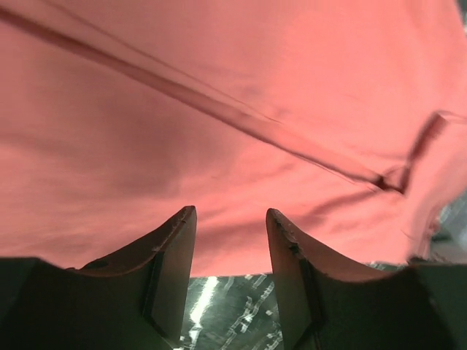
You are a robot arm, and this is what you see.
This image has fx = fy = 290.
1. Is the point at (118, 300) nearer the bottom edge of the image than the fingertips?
Yes.
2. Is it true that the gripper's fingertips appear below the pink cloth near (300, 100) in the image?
Yes.
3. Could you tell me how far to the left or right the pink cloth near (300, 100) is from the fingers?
That's 4.3 cm to the right.
